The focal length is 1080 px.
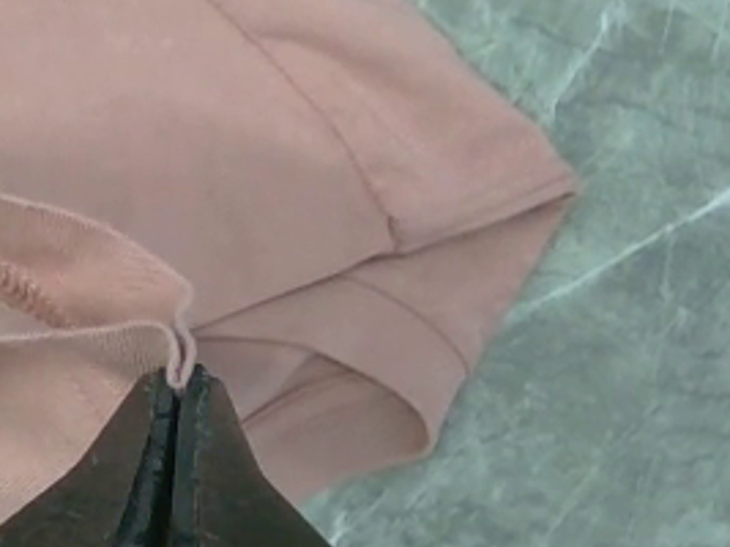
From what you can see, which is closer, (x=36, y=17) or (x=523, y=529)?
(x=36, y=17)

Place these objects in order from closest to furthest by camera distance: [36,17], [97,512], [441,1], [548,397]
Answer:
1. [97,512]
2. [36,17]
3. [441,1]
4. [548,397]

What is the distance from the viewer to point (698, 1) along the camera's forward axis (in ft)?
1.091

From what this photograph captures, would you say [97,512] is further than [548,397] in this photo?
No

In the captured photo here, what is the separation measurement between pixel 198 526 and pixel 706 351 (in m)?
0.278

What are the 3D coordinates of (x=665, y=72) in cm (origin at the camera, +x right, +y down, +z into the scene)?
(8.7, -5.9, 33.0)

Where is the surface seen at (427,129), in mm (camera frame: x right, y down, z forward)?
(16, -38, 288)

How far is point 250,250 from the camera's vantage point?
11.12 inches

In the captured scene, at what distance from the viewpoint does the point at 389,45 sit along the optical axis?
28.3 cm

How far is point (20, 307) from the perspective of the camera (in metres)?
0.196

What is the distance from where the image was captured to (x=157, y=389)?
0.444 ft

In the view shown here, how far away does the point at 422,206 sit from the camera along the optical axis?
28.8cm

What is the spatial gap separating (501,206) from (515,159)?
0.042 ft

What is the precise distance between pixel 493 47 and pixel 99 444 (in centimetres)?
22.5

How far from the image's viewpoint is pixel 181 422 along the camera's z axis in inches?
4.80

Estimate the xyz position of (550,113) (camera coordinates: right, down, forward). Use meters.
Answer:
(0.052, -0.046, 0.319)

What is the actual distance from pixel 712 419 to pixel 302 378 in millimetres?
134

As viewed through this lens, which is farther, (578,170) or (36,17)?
(578,170)

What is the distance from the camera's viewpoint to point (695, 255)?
33.9 centimetres

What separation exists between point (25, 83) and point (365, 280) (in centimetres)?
10.3

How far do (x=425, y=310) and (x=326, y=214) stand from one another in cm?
3.8

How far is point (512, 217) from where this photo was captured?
30.2cm

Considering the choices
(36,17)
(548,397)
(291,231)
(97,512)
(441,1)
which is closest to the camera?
(97,512)
